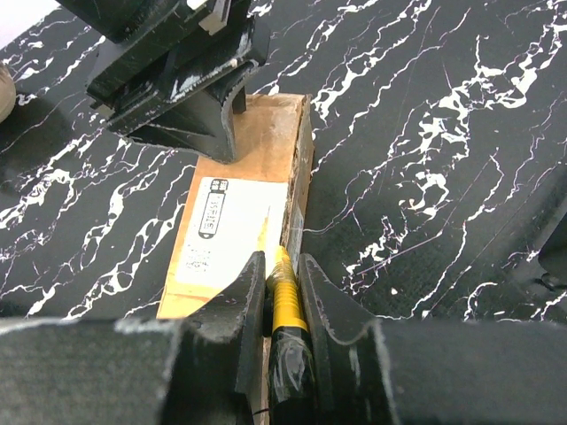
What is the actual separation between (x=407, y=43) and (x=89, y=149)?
35.2cm

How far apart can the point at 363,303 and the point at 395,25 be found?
293mm

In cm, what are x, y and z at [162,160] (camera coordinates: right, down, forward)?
(-12.5, -5.6, 34.7)

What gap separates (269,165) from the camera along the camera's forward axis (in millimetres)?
241

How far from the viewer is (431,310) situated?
0.258 metres

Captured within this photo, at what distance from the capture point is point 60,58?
429 millimetres

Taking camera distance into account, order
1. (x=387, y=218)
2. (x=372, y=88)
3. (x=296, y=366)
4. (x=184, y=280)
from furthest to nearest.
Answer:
(x=372, y=88), (x=387, y=218), (x=184, y=280), (x=296, y=366)

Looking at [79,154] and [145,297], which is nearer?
[145,297]

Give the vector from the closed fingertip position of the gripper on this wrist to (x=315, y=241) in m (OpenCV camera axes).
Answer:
(0.026, 0.002, 0.143)

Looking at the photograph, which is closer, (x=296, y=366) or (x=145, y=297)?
(x=296, y=366)

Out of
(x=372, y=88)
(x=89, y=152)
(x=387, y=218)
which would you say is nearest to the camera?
(x=387, y=218)

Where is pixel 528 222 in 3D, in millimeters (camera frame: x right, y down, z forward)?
(190, 5, 271)

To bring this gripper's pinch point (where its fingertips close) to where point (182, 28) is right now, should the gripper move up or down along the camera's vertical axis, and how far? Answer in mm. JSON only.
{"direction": "up", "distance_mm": 90}

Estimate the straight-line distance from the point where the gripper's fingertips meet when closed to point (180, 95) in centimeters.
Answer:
8.6

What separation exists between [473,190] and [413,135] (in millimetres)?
72

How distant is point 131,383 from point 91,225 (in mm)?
349

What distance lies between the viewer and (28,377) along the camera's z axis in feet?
0.102

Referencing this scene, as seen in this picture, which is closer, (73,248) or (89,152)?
(73,248)

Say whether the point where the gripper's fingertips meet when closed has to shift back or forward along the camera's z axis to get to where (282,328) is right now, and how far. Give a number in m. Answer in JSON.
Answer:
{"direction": "back", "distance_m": 0.054}

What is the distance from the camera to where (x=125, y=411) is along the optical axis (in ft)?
0.096

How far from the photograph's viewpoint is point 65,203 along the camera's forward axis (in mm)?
347

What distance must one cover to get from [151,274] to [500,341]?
1.010 ft

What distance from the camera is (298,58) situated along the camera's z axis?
369mm

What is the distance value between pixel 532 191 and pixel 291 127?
0.204 metres

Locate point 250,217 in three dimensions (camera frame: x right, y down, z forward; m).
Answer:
(-0.024, 0.001, 0.228)

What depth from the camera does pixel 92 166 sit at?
359mm

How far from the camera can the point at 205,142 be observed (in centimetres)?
21.9
